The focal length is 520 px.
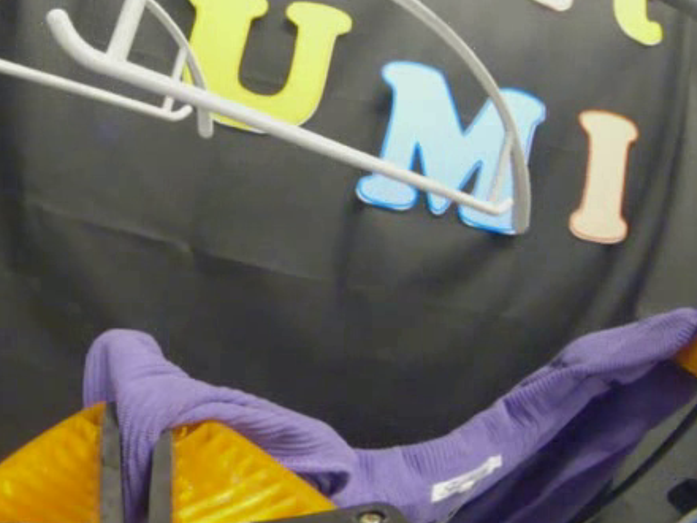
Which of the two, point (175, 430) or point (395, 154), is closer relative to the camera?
point (175, 430)

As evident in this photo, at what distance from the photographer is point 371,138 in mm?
976

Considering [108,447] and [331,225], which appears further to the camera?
[331,225]

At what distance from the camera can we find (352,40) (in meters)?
0.932

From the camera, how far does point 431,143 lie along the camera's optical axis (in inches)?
37.78

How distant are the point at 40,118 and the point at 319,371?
2.692 feet

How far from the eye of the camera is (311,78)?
945 millimetres

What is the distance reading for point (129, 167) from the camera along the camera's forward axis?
88.4cm

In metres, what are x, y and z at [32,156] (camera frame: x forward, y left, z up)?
(0.858, 0.638, 0.233)

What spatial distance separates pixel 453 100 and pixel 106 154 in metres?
0.711

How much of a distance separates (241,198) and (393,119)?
343mm

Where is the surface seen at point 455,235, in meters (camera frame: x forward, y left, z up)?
(0.966, -0.209, 0.045)

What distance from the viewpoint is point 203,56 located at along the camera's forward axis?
90.7cm

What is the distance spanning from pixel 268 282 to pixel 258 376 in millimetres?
218

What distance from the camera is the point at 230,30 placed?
89.7 cm

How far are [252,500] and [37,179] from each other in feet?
3.321

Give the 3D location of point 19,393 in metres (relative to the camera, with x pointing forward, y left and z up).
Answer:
(0.995, 0.724, -0.407)

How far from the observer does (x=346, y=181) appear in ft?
3.049

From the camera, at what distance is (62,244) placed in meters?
0.904

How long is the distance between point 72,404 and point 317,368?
0.558 meters

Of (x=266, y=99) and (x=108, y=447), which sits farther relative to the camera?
(x=266, y=99)
